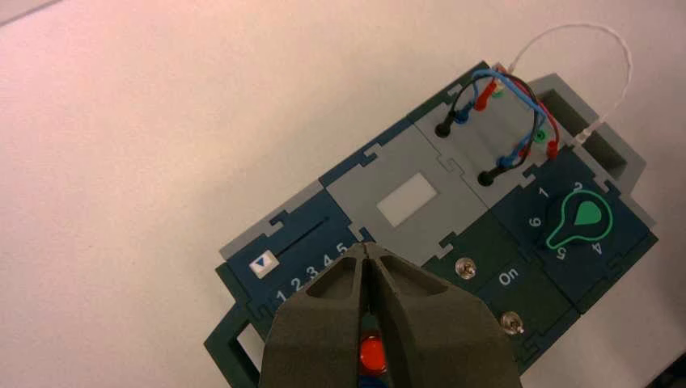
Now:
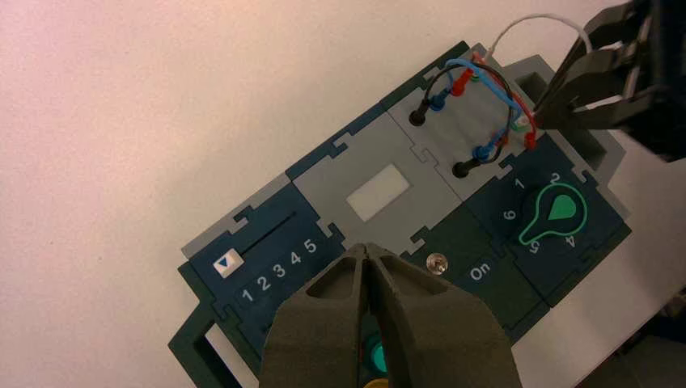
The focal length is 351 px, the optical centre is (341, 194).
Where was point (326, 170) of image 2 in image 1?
[357, 178]
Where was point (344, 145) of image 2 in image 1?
[374, 154]
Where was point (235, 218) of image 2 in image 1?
[270, 222]
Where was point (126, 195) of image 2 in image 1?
[163, 204]
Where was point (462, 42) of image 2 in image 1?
[482, 62]
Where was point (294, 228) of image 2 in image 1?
[326, 232]
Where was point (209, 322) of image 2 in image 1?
[244, 323]
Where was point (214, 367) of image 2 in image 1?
[247, 367]
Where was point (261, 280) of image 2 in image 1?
[295, 281]
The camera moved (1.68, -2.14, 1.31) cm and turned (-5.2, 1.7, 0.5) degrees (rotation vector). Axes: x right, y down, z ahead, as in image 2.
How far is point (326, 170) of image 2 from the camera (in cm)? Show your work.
Match in image 1: (357, 178)
Lens distortion: small
Corrected for the turn = (357, 178) rotated by (5.2, -1.7, -0.5) degrees = (346, 146)
Parallax in y = 146 - 170 = -24 px
Pixels from centre = 146 - 194 = -48 px
Depth = (focal length * move down - pixels from centre * move ahead) / parallax = (351 * (-2.14) - (-48) * 1.31) / (-24) = (-751.14 - (-62.88)) / (-24) = -688.26 / (-24) = 28.7 cm
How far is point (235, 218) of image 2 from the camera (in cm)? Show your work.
Match in image 1: (270, 222)
Lens distortion: small
Corrected for the turn = (270, 222) rotated by (5.2, -1.7, -0.5) degrees = (259, 191)
Parallax in y = 191 - 218 = -27 px
Pixels from centre = 191 - 194 = -3 px
Depth = (focal length * move down - pixels from centre * move ahead) / parallax = (351 * (-2.14) - (-3) * 1.31) / (-27) = (-751.14 - (-3.93)) / (-27) = -747.21 / (-27) = 27.7 cm
